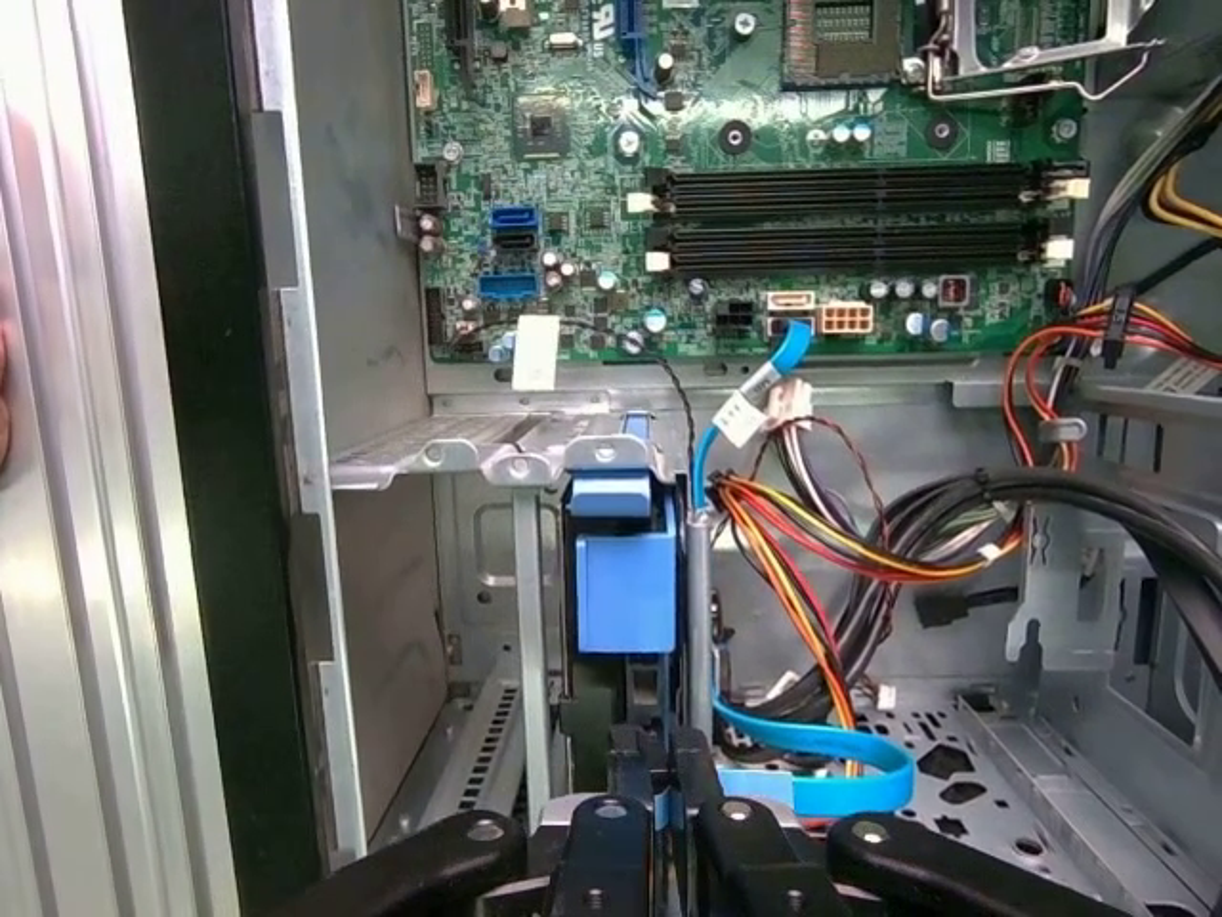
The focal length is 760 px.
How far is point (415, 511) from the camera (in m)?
0.293
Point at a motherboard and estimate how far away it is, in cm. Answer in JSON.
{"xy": [676, 176], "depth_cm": 27.5}
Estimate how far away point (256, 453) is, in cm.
14.6
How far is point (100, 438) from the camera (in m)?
0.328
